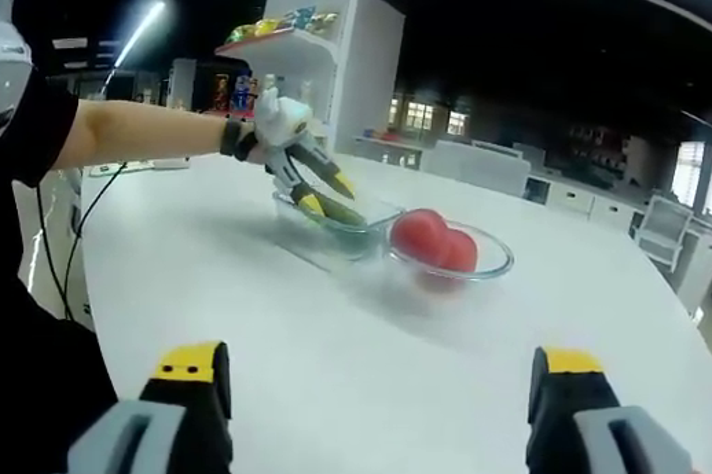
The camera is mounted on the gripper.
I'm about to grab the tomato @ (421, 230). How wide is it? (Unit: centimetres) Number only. 5.8
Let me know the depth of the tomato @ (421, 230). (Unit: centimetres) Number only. 29.5
